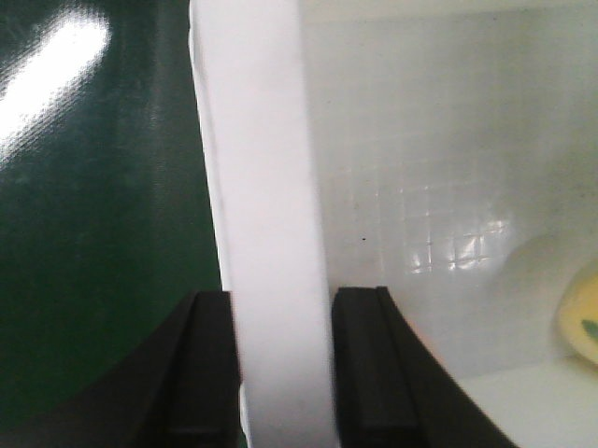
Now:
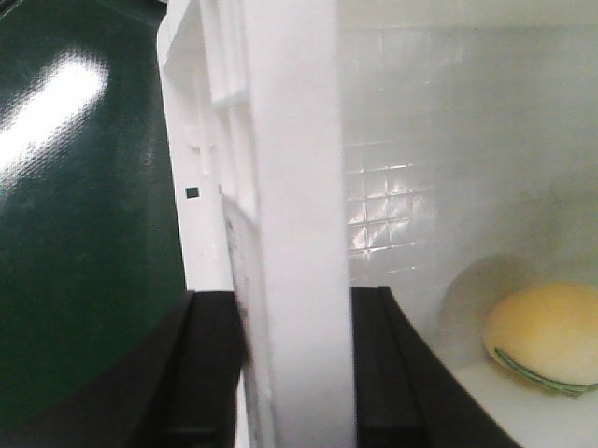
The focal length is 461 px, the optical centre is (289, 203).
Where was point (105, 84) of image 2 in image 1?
[103, 44]
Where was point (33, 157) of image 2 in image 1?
[25, 126]
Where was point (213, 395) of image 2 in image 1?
on the gripper
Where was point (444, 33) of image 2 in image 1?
out of view
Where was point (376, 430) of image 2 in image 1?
on the gripper
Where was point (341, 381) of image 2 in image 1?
moved
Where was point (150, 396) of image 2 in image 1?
on the gripper
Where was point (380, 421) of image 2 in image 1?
on the gripper
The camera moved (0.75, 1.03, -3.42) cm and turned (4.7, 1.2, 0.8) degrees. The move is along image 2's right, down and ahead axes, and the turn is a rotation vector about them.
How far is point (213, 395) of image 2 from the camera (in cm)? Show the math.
In image 1: it moves with the camera, so can't triangulate
Depth ≈ 7.7 cm
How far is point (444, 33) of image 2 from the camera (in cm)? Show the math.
In image 1: out of view, so can't triangulate
Depth ≈ 32.9 cm
